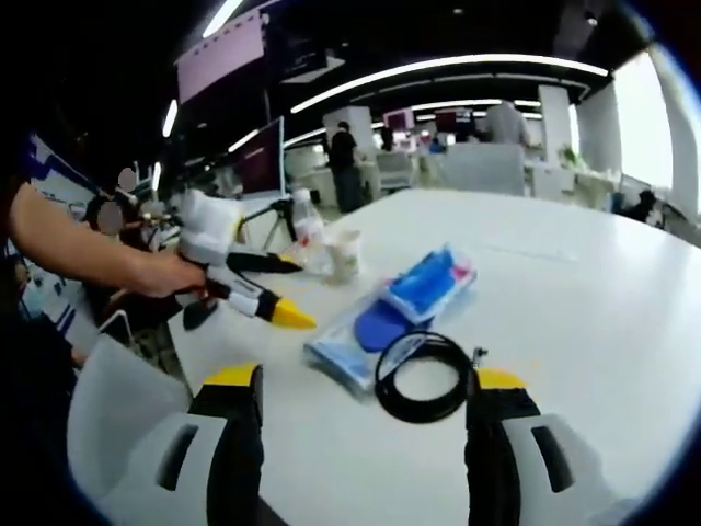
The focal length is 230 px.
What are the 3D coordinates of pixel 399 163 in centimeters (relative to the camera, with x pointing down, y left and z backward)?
(-137.5, -51.1, -286.8)

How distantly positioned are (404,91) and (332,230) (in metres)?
5.809

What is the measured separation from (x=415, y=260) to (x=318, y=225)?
21.0 centimetres

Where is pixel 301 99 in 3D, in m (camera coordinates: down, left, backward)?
(-3.904, 1.380, -4.259)

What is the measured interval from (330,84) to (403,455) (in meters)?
5.429

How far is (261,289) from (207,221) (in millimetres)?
95

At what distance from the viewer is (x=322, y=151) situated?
4.860m

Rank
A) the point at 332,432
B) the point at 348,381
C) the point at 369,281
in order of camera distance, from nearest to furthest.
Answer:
the point at 332,432
the point at 348,381
the point at 369,281

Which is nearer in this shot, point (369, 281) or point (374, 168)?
point (369, 281)

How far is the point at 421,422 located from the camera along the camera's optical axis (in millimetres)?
182

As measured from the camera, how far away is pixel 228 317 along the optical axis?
1.302ft

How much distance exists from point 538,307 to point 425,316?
18.7 cm

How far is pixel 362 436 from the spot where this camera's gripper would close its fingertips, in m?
0.121

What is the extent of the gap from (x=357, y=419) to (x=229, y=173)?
614.5 centimetres

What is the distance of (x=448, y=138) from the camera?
2.900m

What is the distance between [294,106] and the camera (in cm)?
450.2

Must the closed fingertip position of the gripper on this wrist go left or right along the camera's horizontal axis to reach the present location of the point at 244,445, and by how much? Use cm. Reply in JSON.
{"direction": "left", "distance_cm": 5.0}

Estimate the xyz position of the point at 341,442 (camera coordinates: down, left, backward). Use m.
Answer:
(0.169, 0.019, -0.177)

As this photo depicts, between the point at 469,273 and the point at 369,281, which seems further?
the point at 369,281

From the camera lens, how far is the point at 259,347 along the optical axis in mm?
312

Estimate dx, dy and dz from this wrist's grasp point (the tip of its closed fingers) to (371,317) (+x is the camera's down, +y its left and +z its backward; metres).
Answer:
(0.016, -0.004, -0.193)

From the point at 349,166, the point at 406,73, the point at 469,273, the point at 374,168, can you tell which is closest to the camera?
the point at 469,273

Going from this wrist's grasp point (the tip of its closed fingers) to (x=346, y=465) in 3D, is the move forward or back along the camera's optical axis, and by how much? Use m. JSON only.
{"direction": "forward", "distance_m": 0.026}

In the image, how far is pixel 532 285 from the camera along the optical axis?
1.051 feet

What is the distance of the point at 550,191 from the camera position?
2.074 meters

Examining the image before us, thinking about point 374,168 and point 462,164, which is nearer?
point 462,164

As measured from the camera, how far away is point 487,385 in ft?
0.230
